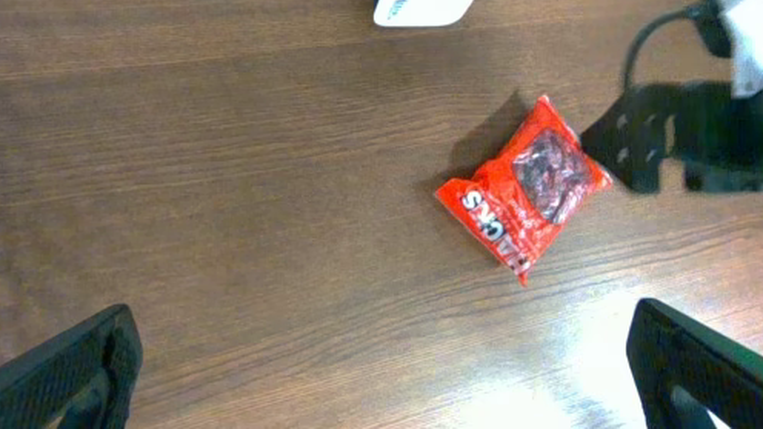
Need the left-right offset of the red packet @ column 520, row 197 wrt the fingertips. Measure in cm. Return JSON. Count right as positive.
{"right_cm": 12.0}

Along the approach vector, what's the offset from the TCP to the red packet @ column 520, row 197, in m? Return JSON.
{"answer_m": 0.321}

